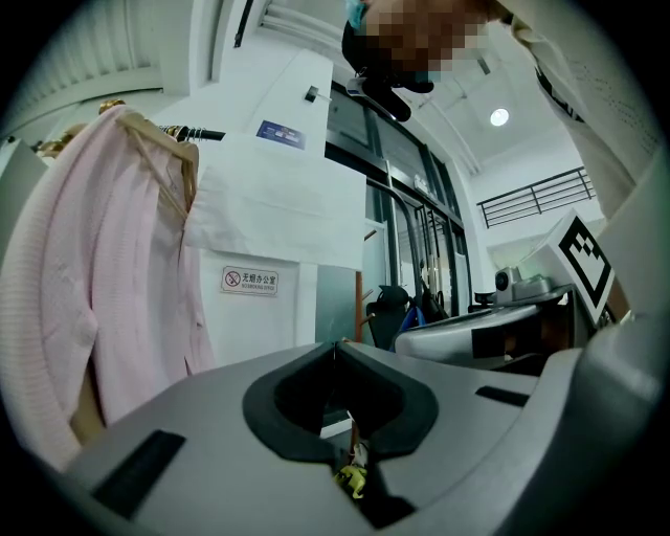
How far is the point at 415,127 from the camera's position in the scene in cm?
242.5

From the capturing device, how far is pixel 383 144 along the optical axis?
2.036m

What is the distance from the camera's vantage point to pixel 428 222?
200.8 cm

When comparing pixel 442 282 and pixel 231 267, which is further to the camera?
pixel 442 282

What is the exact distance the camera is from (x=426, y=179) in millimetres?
2583

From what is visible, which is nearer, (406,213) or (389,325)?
(406,213)

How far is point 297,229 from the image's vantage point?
1.133ft

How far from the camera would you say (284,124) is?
0.800 meters

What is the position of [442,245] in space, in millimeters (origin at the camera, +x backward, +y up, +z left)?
(-2100, 301, -1647)

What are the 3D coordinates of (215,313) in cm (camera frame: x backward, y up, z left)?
(-55.9, -20.2, 49.2)

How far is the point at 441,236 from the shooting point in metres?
2.124

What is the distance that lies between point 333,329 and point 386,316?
414mm

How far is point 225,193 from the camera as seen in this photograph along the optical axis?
276 millimetres

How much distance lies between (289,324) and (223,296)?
1.036ft

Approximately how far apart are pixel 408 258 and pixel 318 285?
1.065 metres

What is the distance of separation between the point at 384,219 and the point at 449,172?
3061 millimetres

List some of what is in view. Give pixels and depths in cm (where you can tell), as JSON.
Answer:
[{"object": "pink garment", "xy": [116, 282]}, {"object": "white cloth", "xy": [276, 204], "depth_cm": 32.8}]

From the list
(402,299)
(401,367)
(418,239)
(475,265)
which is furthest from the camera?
(475,265)
